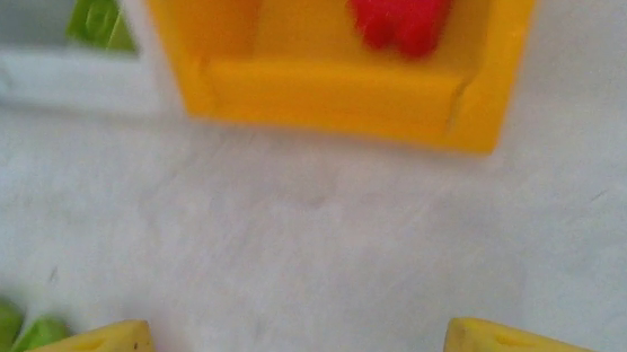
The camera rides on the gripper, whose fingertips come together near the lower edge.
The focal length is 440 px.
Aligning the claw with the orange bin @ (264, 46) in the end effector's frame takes 0.014 metres to the left and 0.035 metres up.
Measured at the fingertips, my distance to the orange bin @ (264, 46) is 0.148 metres.
